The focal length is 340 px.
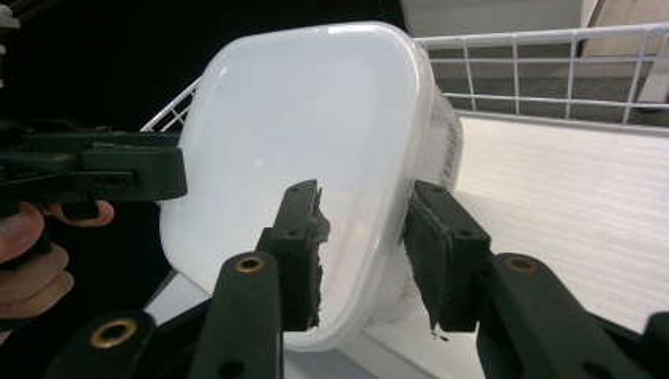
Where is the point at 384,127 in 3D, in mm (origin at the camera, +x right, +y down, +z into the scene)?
(16, -20, 110)

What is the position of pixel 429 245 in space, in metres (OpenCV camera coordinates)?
(0.022, 0.013, 0.080)

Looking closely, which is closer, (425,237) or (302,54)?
(425,237)

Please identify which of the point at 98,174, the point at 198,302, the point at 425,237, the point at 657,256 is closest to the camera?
the point at 425,237

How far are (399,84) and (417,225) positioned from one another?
0.046m

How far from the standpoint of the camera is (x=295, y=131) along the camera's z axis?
0.151 m

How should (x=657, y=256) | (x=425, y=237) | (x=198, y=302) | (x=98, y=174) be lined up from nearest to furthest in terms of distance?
(x=425, y=237), (x=657, y=256), (x=98, y=174), (x=198, y=302)

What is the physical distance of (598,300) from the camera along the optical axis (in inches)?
5.03

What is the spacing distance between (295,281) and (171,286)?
1.695 feet

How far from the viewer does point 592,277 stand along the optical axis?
13.4cm

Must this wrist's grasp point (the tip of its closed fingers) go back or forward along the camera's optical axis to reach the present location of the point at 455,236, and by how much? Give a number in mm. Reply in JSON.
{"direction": "back", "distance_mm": 42}

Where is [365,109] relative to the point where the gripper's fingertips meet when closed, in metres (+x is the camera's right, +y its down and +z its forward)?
(0.002, -0.034, 0.007)

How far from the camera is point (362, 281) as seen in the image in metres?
0.098

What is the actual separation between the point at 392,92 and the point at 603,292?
0.363ft

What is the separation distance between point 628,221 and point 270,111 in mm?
163

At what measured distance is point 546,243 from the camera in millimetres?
148

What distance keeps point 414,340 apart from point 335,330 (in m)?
0.058

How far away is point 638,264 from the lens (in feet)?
0.429

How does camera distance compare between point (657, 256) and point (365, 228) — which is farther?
point (657, 256)

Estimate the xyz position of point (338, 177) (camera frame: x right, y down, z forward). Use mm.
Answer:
(2, -4, 119)

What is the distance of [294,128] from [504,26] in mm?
1590

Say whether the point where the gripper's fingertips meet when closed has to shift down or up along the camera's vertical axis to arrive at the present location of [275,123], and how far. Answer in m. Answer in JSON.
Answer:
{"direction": "up", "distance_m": 0.037}

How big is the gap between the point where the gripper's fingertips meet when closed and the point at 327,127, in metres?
0.040

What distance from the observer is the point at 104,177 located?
0.505 ft

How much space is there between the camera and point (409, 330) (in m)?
0.145

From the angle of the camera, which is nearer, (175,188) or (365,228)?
(365,228)

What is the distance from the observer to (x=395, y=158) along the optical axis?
0.101 m
